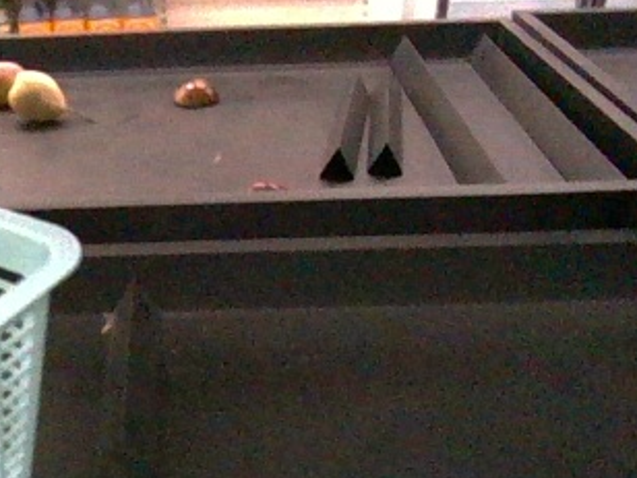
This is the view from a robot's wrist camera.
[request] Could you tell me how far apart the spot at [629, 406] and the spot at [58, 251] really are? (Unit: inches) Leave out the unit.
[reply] 20.9
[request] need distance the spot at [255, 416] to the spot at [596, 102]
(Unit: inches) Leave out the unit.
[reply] 26.9
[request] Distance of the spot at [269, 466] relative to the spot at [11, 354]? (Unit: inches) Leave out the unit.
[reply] 11.3
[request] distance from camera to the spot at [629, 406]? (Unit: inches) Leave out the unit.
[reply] 29.4
